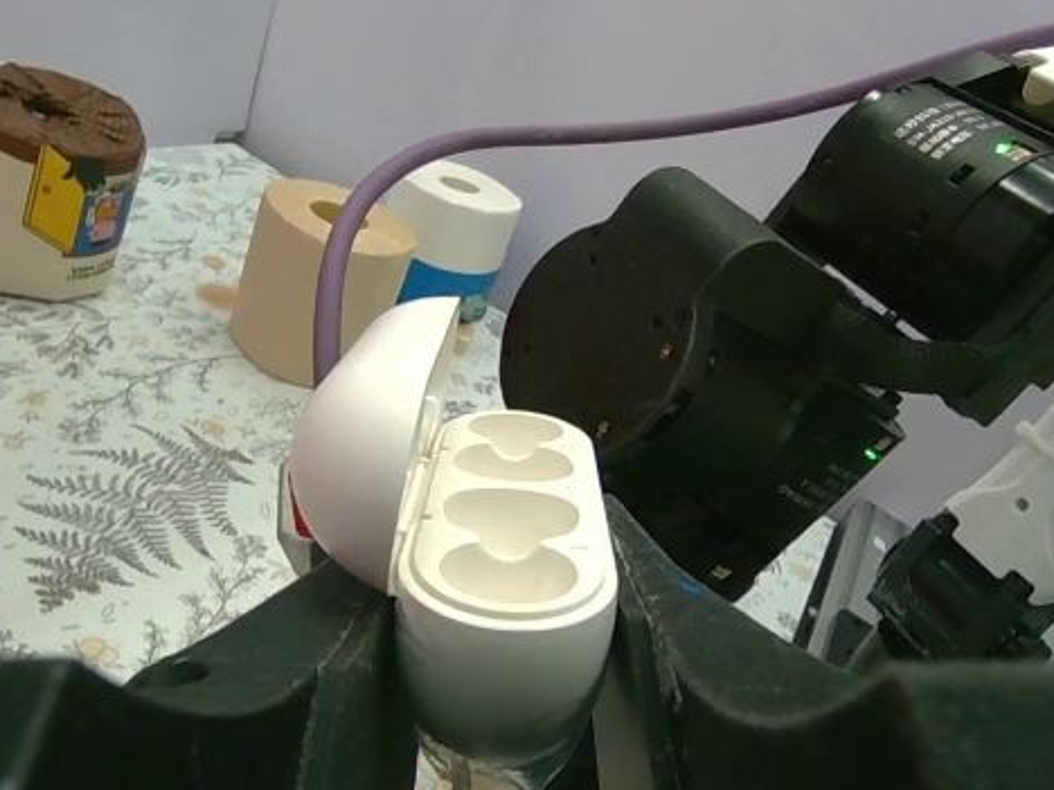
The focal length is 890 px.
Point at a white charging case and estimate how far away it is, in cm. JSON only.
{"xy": [471, 518], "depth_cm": 10.7}
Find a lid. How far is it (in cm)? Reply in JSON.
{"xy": [370, 419], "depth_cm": 9.7}
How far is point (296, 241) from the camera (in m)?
0.555
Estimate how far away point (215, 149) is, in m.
0.890
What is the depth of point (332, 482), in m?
0.097
